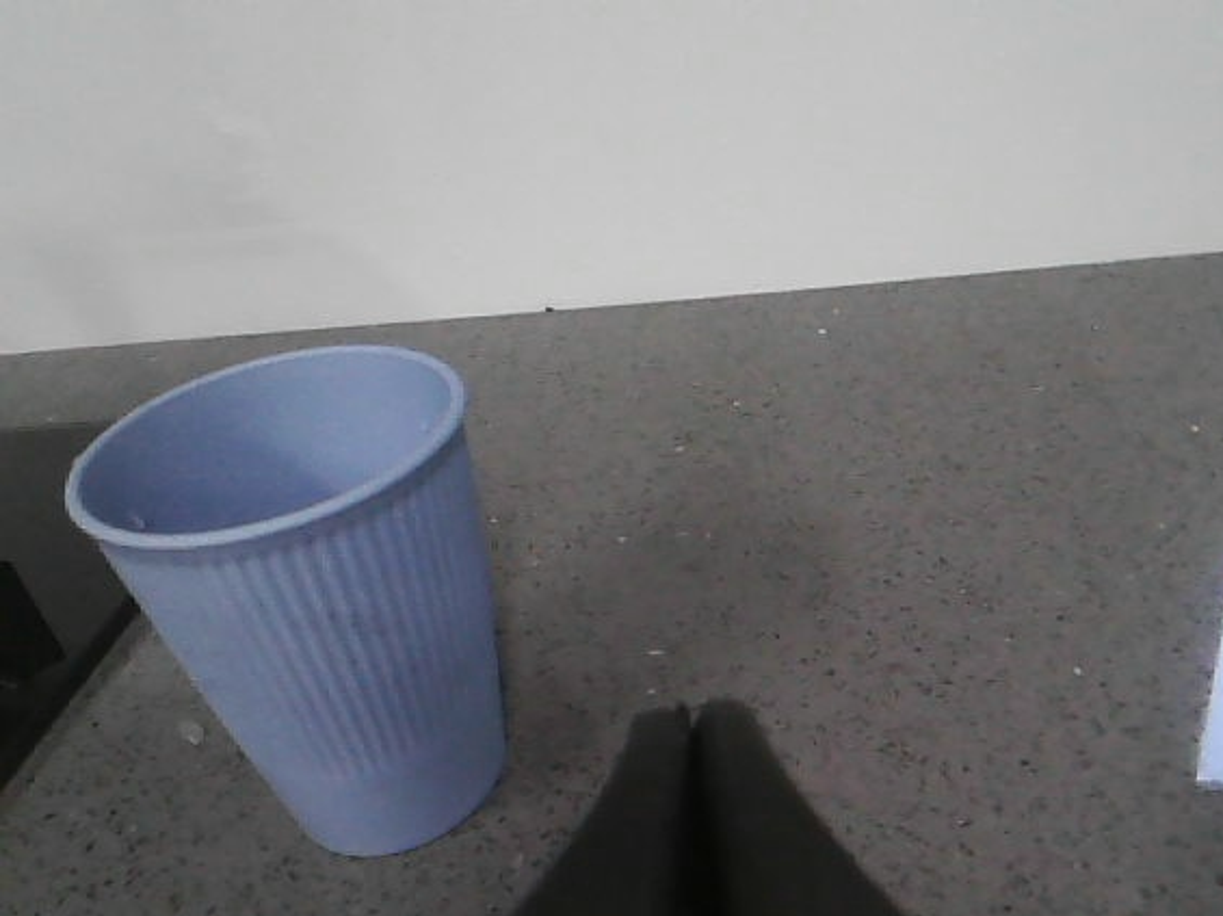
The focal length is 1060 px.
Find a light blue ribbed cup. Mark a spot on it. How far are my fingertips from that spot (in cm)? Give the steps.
Where the fingertips would meet: at (707, 785), depth ≈ 11.7 cm
Light blue ribbed cup: at (286, 633), depth ≈ 21.1 cm
Ahead = object depth − fingertip depth = 21.1 − 11.7 = 9.4 cm
Right of the fingertips ≈ -8.3 cm
Down from the fingertips ≈ -0.5 cm
Total distance = √(ahead² + right² + down²) = √(9.4² + (-8.3)² + (-0.5)²) = 12.5 cm
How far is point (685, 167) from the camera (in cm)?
49.4
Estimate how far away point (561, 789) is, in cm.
27.6
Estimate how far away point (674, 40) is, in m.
0.466
